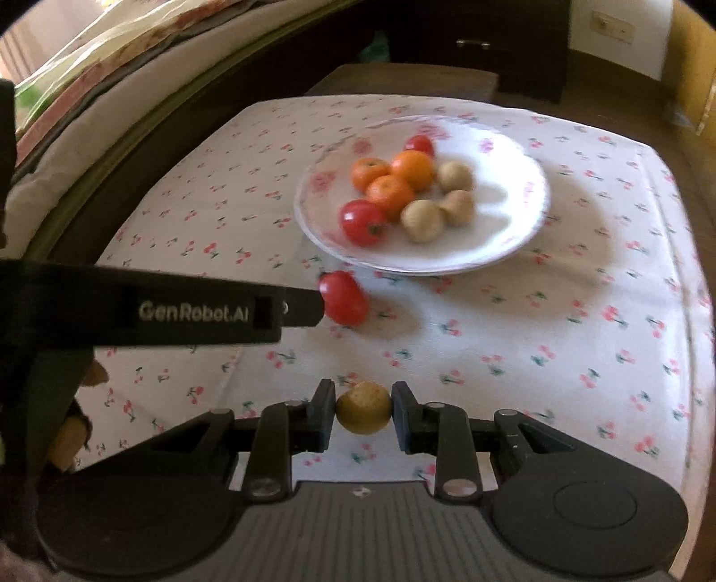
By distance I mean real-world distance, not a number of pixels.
Q1. What is the direct line distance between point <639, 306> and point <292, 61>? Round it.
A1. About 0.68 m

Q2. Along the viewing direction, how far away is point <292, 61>? Round it.
A2. About 0.51 m

Q3. From the camera's viewpoint, is point <617, 190> closer in than point <159, 254>?
A3. Yes

